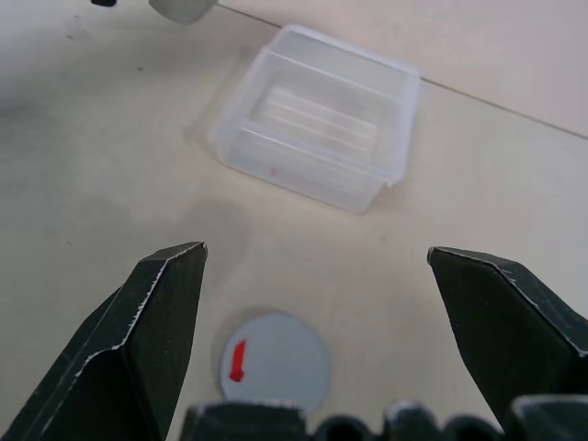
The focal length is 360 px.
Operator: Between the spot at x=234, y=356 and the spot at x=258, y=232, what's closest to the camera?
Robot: the spot at x=234, y=356
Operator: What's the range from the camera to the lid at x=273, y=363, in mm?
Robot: ~173mm
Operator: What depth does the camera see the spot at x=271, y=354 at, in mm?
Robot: ~175mm
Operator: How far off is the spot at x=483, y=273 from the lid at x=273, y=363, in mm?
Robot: ~123mm
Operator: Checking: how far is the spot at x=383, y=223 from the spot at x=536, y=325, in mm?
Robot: ~169mm
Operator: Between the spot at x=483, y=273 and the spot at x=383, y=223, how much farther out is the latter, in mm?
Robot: ~154mm
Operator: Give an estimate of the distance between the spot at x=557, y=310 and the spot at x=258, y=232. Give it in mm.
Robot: ~163mm
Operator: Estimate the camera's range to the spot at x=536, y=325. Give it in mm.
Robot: ~63mm
